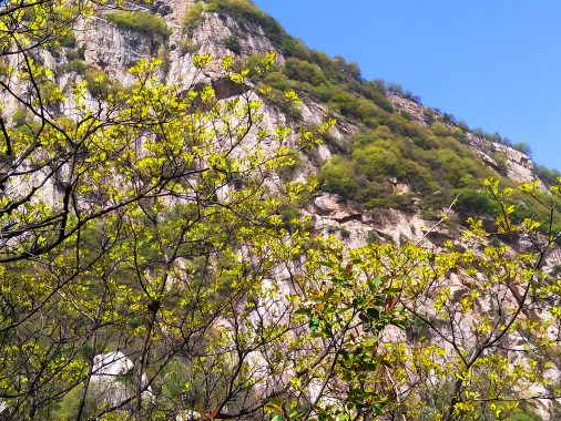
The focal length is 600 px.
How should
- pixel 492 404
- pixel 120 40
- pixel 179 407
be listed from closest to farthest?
pixel 492 404 → pixel 179 407 → pixel 120 40

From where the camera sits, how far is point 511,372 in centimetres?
423

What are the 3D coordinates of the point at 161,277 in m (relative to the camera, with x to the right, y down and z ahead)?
(-0.92, 0.52, 4.59)

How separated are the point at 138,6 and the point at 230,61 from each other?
0.81 m

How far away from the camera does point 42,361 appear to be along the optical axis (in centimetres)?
461

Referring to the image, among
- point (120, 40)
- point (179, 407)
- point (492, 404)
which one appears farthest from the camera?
point (120, 40)

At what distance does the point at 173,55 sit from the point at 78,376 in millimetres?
48601

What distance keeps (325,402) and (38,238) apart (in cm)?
212

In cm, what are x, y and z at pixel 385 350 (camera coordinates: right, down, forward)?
(73, 98, 420)

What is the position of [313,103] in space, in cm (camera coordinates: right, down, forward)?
(262, -873, 5017)

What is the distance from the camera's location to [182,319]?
5.05 m

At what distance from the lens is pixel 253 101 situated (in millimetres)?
4441

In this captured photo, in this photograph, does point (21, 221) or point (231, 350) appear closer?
point (21, 221)

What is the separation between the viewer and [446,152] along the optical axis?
48064mm

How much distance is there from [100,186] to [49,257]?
2.32ft

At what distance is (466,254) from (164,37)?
51.7 metres

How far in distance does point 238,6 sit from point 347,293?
62052 mm

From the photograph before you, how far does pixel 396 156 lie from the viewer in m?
42.7

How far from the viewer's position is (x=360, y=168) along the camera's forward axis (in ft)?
132

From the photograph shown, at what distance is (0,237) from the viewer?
7.97 feet

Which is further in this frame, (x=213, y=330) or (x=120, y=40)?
(x=120, y=40)

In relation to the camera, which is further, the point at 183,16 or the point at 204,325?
the point at 183,16

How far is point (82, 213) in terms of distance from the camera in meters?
3.18
